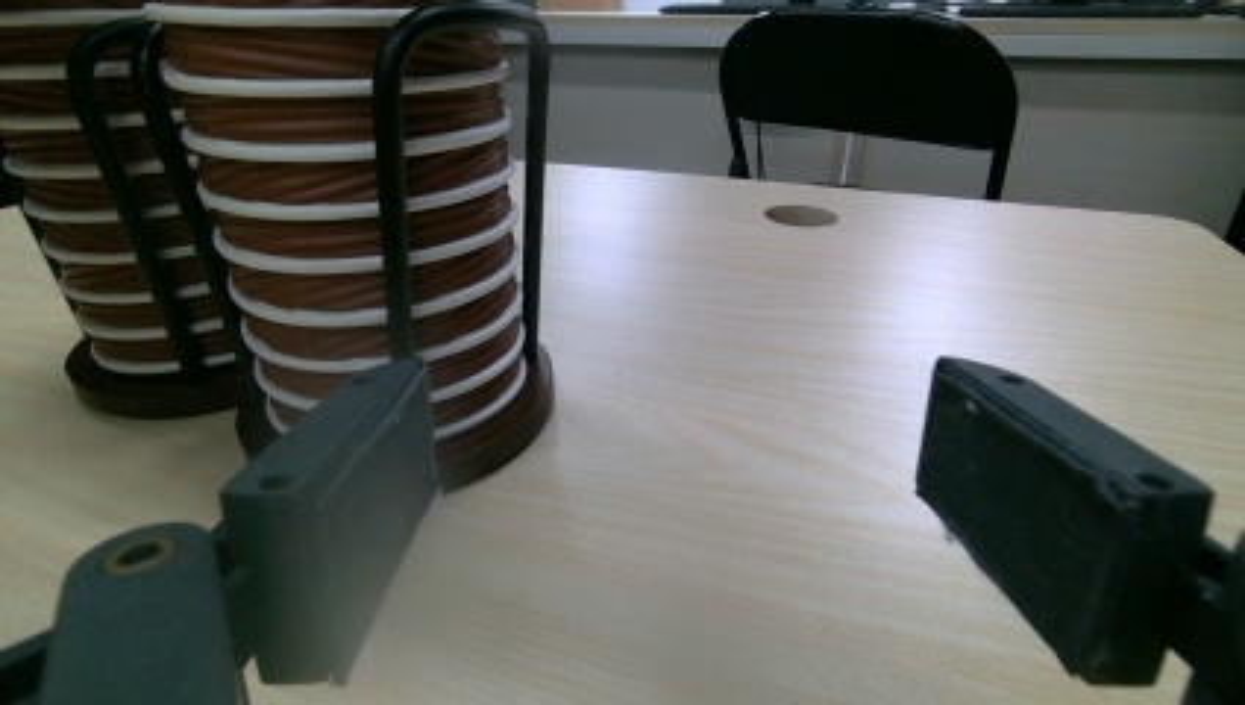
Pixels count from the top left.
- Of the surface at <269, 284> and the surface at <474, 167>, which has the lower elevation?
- The surface at <269, 284>
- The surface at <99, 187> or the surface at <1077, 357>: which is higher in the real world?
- The surface at <99, 187>
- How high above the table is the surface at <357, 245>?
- 79 millimeters
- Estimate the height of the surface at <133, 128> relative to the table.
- 99 millimeters
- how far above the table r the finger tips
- 74 millimeters
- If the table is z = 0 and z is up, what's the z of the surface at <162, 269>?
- 55 millimeters
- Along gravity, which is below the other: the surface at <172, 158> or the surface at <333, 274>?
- The surface at <333, 274>
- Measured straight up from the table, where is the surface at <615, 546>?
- 0 millimeters
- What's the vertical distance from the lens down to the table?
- 136 millimeters
